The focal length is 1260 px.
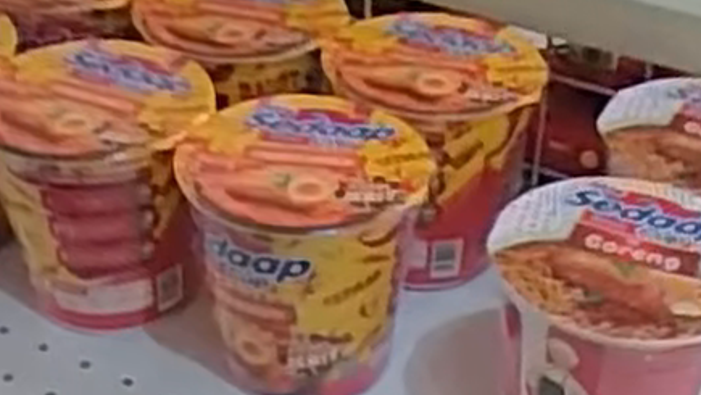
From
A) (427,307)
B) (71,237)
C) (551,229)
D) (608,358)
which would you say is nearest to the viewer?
(608,358)

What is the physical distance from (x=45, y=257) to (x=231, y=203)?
0.391 feet

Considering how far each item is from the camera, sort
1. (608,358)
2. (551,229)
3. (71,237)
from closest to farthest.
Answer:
(608,358), (551,229), (71,237)

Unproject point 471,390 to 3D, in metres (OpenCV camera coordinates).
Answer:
(0.057, 0.092, 0.590)

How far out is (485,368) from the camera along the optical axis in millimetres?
604

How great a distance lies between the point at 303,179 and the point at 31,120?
129mm

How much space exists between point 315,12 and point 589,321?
26.6 centimetres

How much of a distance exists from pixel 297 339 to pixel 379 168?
8.2 cm

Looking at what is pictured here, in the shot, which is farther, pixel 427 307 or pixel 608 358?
pixel 427 307

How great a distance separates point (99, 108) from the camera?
1.895ft

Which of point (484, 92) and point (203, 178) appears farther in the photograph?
point (484, 92)

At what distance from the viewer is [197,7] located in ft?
2.18

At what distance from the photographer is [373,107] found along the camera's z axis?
0.57 m

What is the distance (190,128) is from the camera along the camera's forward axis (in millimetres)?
566

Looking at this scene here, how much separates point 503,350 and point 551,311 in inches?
6.15

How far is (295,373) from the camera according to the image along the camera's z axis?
55.7 centimetres

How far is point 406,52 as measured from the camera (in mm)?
631

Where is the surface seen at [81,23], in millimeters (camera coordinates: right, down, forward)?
(-136, -88, 654)

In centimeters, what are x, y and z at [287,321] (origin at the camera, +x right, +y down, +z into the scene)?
(-2.7, 5.3, 53.5)

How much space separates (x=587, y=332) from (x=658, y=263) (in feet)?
0.17

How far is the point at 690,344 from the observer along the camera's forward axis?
0.45 m

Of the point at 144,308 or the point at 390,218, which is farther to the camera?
the point at 144,308

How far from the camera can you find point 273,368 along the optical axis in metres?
0.56
